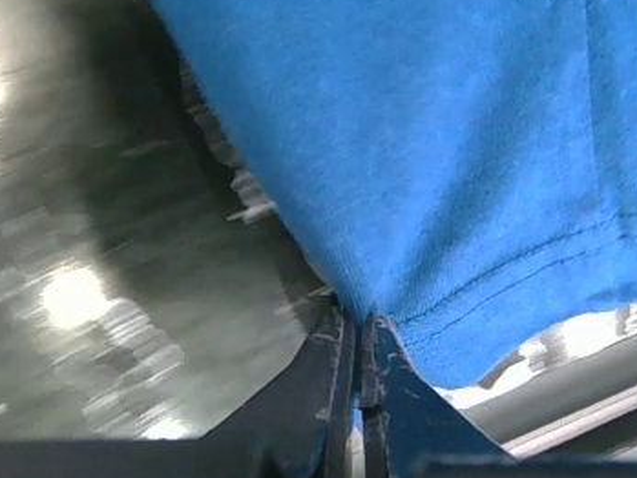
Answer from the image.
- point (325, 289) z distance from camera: 16.3cm
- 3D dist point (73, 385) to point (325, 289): 5.8cm
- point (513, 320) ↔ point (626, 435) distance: 8.5cm
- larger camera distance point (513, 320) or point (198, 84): point (513, 320)
